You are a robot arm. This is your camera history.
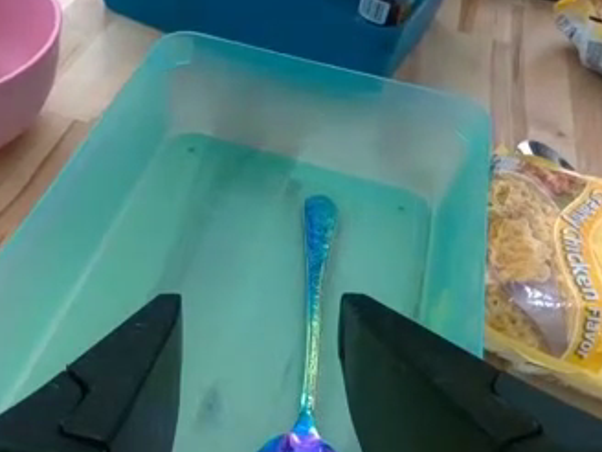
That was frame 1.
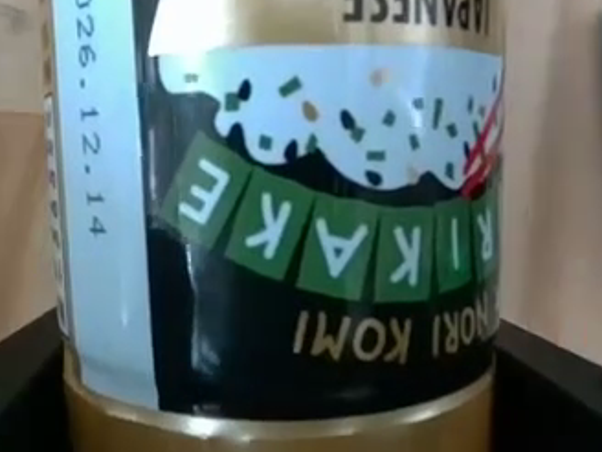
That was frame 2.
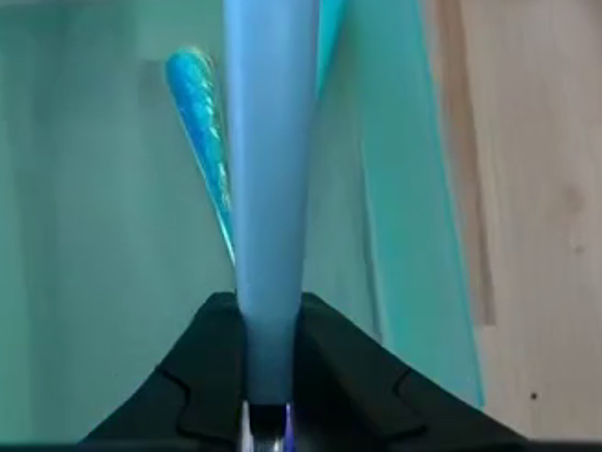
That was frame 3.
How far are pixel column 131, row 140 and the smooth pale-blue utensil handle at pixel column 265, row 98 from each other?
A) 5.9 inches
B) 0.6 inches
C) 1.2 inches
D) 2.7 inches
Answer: A) 5.9 inches
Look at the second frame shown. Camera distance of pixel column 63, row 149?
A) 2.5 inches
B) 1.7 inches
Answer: A) 2.5 inches
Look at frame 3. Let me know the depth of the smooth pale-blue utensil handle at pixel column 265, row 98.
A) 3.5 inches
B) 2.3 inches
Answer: A) 3.5 inches
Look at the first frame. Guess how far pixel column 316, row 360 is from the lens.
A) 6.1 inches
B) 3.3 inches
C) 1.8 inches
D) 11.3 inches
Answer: D) 11.3 inches
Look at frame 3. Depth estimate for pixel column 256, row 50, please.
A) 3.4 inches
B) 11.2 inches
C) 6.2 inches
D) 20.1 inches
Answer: A) 3.4 inches
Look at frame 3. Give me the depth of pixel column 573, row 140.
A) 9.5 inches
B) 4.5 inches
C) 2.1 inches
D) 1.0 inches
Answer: A) 9.5 inches
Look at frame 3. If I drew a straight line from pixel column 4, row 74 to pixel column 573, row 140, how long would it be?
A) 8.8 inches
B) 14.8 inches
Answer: A) 8.8 inches
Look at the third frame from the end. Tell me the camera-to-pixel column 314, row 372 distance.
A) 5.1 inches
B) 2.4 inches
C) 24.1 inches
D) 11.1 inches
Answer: D) 11.1 inches
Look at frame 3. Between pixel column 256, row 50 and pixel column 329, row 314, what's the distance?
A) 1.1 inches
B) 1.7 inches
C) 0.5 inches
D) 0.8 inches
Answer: B) 1.7 inches
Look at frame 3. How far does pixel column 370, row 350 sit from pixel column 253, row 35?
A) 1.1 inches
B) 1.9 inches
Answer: B) 1.9 inches
